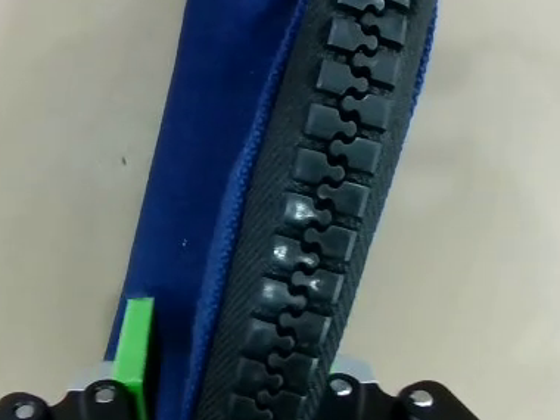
Prompt: How far is the pouch at pixel (x=229, y=109) from me, looking through this camera? Round it.
Response: Estimated at 13 centimeters.

Prompt: How far are the spot at (x=268, y=24) and the spot at (x=170, y=230) from each other? Round it.
Response: Straight line: 6 centimeters.

Prompt: Please tell me the depth of the spot at (x=229, y=114) as seen from the camera. Round it.
Response: 13 centimeters.

Prompt: The spot at (x=2, y=0) or the spot at (x=15, y=382), which one's closer?
Response: Should be the spot at (x=2, y=0).

Prompt: Work out how far the spot at (x=74, y=255) is from the camera's viewpoint. Round it.
Response: The camera is 18 centimeters from the spot at (x=74, y=255).

Prompt: Measure the straight-line distance from the pouch at pixel (x=229, y=109) to the spot at (x=548, y=360). Round it.
Response: Around 18 centimeters.

Prompt: Is the spot at (x=548, y=360) less than 13 centimeters out from the lens? (Y/N)
Response: N

Prompt: Less than 20 centimeters between the lens and the spot at (x=170, y=230)? (Y/N)
Response: Y

